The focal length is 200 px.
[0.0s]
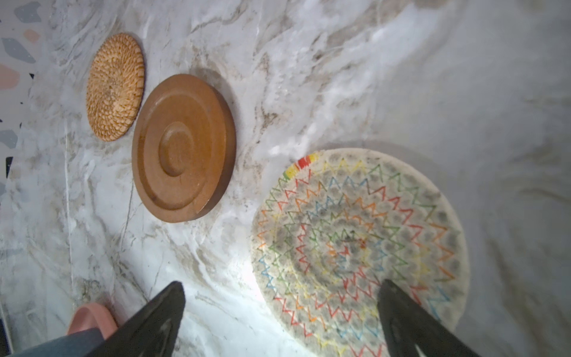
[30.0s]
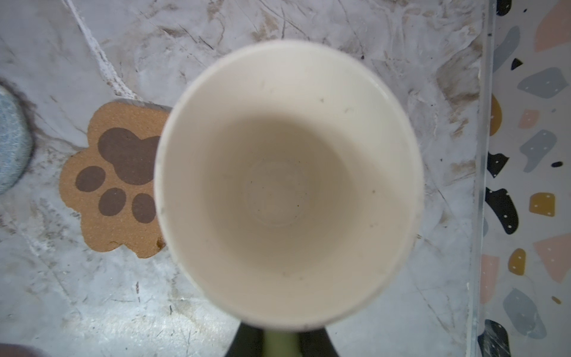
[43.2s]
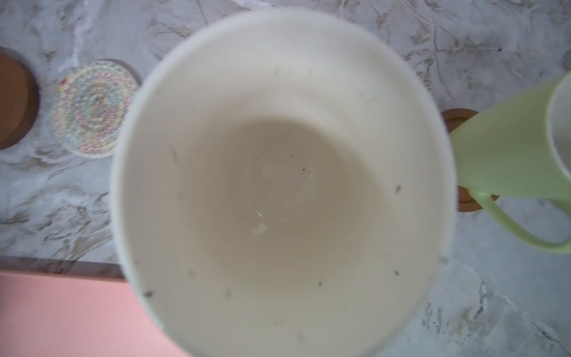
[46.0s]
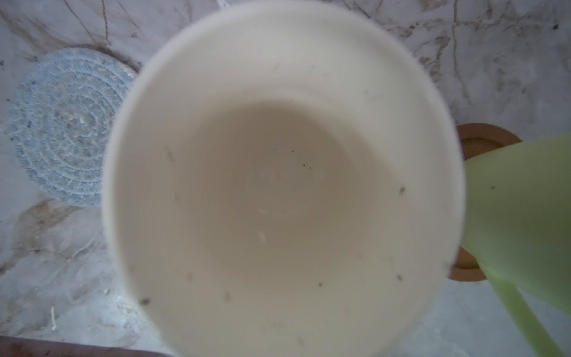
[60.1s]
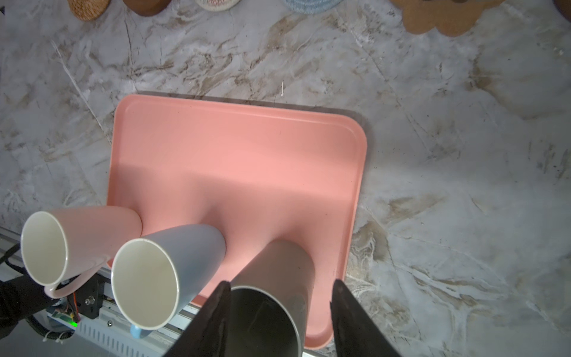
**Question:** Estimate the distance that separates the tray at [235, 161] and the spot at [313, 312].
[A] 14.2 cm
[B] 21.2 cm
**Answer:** [B] 21.2 cm

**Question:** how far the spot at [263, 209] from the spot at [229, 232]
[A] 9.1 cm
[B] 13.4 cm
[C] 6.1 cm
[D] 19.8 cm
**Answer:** [C] 6.1 cm

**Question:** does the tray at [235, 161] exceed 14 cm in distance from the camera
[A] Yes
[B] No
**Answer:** [A] Yes

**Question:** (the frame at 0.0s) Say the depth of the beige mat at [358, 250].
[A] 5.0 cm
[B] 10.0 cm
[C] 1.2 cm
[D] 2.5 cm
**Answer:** [B] 10.0 cm

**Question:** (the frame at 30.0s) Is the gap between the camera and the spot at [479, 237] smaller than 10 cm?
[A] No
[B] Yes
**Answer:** [A] No

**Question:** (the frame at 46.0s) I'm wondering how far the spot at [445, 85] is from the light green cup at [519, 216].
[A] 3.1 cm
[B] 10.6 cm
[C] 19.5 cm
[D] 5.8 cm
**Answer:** [B] 10.6 cm

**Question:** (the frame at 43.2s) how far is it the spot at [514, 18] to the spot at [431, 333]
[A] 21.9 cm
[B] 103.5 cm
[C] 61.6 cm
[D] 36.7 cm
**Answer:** [D] 36.7 cm

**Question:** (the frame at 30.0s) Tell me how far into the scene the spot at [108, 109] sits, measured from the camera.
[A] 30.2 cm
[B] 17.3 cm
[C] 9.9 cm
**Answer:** [B] 17.3 cm

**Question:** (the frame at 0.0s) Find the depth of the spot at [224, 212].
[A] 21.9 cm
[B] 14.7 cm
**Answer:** [B] 14.7 cm

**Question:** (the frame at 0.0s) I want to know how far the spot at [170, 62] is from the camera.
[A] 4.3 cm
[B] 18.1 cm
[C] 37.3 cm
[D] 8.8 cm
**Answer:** [B] 18.1 cm

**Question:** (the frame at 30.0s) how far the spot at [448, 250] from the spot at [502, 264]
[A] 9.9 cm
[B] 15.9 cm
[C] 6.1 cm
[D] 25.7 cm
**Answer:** [A] 9.9 cm

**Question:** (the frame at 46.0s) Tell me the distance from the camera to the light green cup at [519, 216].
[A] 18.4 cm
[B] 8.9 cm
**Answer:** [B] 8.9 cm

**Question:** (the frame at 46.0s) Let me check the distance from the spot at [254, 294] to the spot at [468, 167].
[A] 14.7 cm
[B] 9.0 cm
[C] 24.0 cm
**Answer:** [A] 14.7 cm

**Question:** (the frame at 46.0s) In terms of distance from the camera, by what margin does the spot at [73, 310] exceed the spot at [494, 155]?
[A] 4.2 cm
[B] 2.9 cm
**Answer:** [A] 4.2 cm

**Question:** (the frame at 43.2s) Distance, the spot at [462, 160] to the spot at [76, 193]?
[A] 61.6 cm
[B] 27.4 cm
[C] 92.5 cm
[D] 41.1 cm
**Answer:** [D] 41.1 cm

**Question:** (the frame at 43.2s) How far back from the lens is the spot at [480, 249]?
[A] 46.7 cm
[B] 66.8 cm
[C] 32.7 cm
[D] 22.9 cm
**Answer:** [D] 22.9 cm

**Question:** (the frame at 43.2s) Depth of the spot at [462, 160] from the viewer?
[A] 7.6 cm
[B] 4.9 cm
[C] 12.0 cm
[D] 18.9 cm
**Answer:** [D] 18.9 cm

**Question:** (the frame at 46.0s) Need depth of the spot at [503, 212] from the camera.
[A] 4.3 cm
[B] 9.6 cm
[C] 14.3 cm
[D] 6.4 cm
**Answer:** [B] 9.6 cm

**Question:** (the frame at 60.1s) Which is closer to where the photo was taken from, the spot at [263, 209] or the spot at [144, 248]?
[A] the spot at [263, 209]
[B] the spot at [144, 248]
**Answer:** [B] the spot at [144, 248]

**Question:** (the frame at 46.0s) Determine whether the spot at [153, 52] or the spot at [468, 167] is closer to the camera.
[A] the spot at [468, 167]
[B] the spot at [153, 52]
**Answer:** [A] the spot at [468, 167]

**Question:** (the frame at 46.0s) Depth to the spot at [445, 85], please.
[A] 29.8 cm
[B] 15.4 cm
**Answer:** [B] 15.4 cm

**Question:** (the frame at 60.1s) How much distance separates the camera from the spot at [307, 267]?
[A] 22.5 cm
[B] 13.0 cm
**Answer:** [A] 22.5 cm

